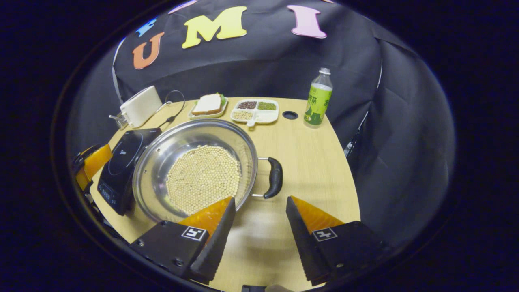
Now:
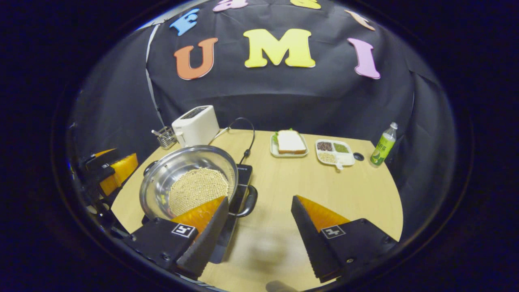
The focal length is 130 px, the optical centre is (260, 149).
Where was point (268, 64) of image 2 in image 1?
[201, 41]
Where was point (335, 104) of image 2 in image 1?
[270, 65]
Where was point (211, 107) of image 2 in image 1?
[152, 87]
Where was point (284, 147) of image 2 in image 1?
[199, 109]
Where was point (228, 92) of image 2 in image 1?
[169, 72]
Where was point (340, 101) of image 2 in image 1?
[276, 62]
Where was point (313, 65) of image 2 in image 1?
[244, 33]
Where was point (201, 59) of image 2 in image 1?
[150, 50]
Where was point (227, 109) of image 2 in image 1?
[170, 86]
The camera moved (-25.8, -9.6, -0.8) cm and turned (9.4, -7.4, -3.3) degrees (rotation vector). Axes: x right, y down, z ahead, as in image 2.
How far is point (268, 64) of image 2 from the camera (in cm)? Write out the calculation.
Same point in image 1: (201, 41)
Lens distortion: too large to triangulate
Depth ≈ 53.4 cm
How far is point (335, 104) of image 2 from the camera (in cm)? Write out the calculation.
Same point in image 1: (270, 65)
Lens distortion: too large to triangulate
Depth ≈ 58.7 cm
